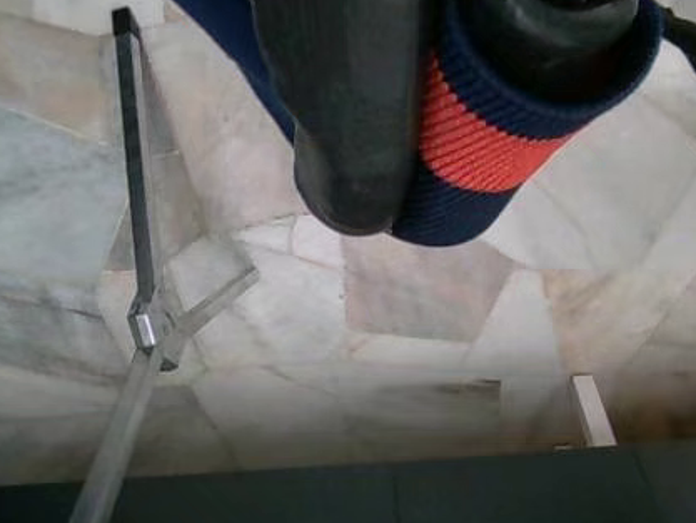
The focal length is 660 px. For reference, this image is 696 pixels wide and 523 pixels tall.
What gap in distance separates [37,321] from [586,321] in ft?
2.956

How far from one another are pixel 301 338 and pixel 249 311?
0.334ft

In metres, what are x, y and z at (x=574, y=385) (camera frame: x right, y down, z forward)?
(0.415, 0.225, 1.198)

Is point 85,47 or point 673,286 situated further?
point 673,286

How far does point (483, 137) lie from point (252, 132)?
33.25 inches

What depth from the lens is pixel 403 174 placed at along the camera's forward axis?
0.076 metres

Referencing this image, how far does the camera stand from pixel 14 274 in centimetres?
103.1

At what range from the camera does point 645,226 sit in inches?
38.79

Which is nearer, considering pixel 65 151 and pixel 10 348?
pixel 65 151

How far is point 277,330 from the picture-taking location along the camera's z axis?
1.115 m

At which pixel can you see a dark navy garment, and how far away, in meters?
[479, 137], 0.067 meters

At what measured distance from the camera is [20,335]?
1.115m

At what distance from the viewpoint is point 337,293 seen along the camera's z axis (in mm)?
1063

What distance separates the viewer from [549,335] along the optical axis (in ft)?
3.742

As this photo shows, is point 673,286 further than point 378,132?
Yes

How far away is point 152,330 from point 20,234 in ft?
1.388

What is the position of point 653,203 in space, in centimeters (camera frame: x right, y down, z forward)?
(45.2, -8.7, 95.7)

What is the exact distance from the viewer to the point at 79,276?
1.035m
